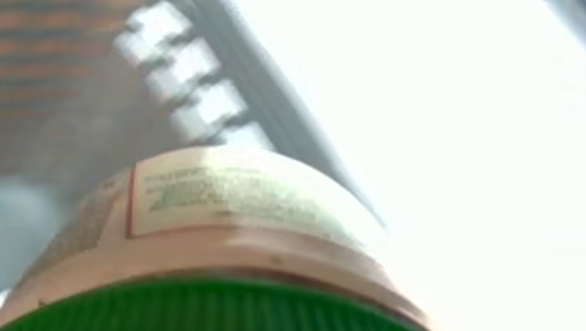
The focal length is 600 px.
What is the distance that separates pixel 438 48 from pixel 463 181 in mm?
112

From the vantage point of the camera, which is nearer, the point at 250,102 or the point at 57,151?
the point at 250,102

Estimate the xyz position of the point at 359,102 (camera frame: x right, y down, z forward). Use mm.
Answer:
(57, -56, 558)

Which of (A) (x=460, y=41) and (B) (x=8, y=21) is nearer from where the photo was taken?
(B) (x=8, y=21)

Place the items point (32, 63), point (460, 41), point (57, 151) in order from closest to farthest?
point (32, 63) → point (57, 151) → point (460, 41)

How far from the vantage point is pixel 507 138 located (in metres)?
0.506

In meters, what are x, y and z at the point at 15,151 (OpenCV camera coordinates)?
(-0.229, -0.012, 0.467)

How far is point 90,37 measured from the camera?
398mm

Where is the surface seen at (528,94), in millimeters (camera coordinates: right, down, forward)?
(177, -53, 495)

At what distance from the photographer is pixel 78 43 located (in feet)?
1.301

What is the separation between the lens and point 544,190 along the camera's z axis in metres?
0.503

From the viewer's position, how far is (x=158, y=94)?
1.374ft

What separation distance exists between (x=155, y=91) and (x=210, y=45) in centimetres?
5.6

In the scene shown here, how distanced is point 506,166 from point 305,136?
0.689 ft

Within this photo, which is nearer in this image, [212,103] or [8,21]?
[8,21]

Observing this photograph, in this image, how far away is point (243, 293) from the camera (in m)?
0.066

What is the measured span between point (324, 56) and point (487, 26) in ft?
0.456

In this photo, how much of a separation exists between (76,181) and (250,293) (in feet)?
1.477

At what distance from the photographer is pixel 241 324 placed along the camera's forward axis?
2.44 inches

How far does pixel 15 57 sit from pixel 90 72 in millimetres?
62

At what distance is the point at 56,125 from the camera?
0.457m

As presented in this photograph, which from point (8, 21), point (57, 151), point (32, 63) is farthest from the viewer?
point (57, 151)

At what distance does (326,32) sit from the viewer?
0.558 meters
